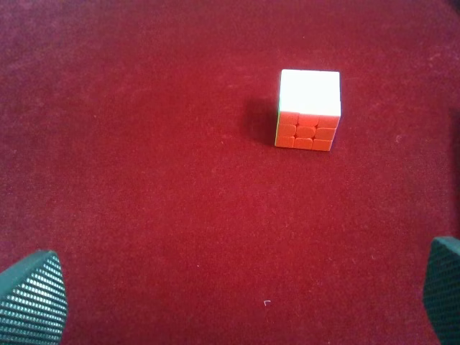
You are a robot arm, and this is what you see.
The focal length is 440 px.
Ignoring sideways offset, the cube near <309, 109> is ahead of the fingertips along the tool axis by 289 mm.
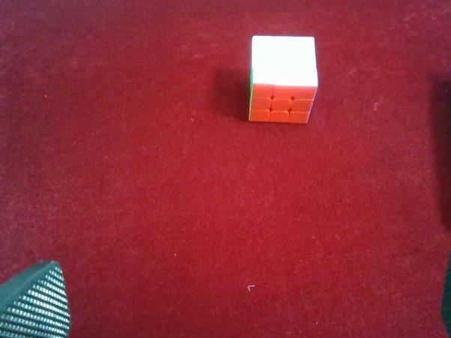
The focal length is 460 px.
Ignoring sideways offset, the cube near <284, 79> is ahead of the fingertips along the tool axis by 288 mm.
